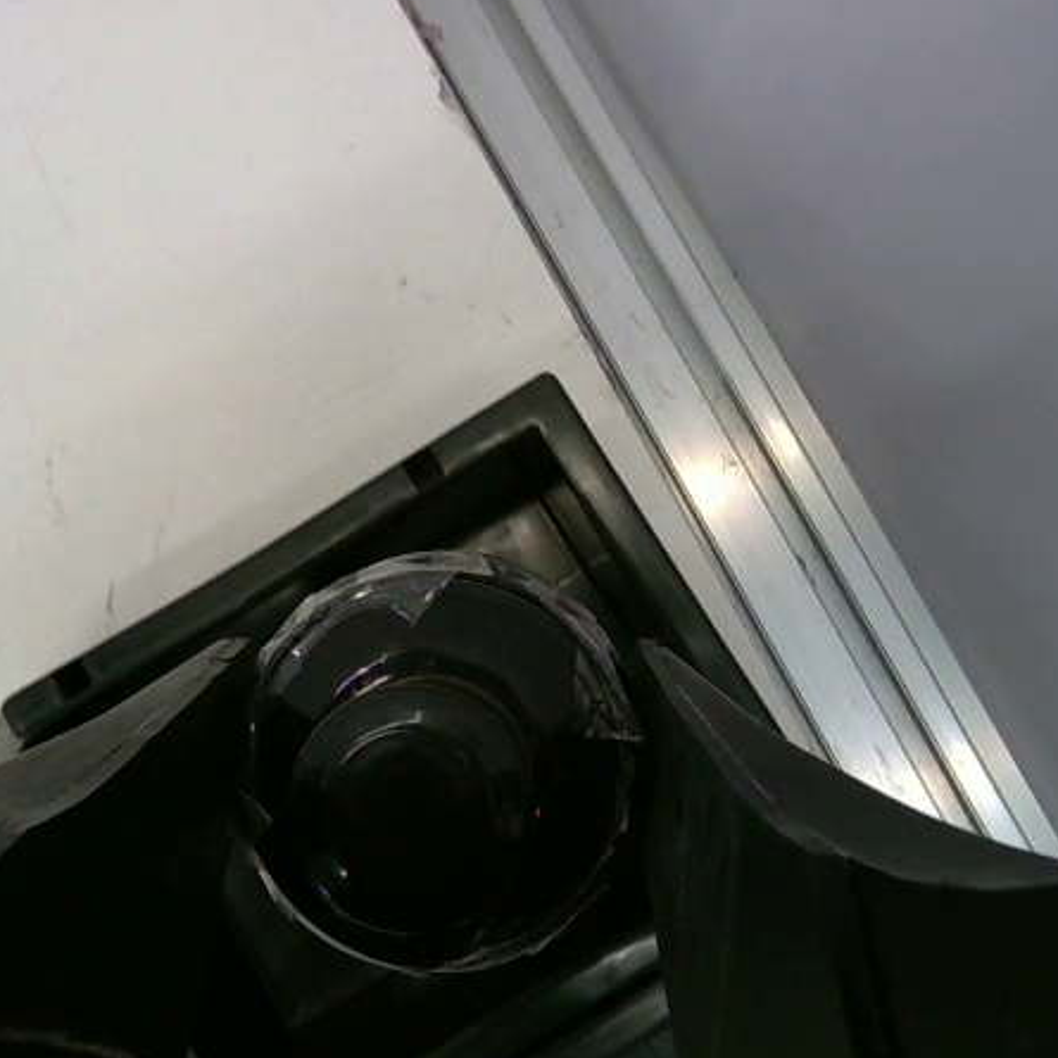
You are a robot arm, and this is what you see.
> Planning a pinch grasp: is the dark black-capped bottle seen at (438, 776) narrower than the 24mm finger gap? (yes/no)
No
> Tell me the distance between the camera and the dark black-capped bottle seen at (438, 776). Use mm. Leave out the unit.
113
